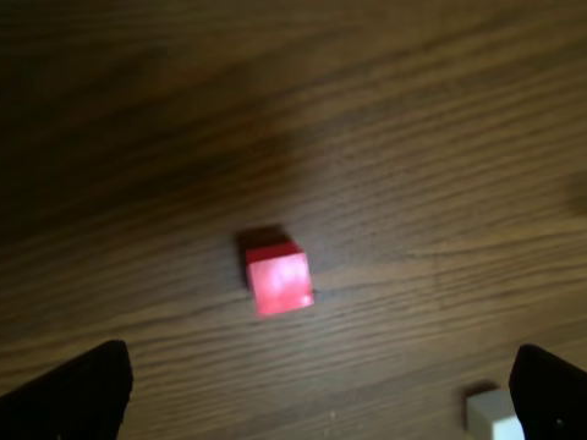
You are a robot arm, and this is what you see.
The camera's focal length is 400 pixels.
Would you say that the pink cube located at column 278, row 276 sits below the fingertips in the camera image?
no
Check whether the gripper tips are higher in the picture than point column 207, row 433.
yes
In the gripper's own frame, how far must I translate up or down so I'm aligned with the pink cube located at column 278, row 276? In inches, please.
down 1.1
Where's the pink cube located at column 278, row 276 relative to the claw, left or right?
left
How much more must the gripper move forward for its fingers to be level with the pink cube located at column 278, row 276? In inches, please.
3.1
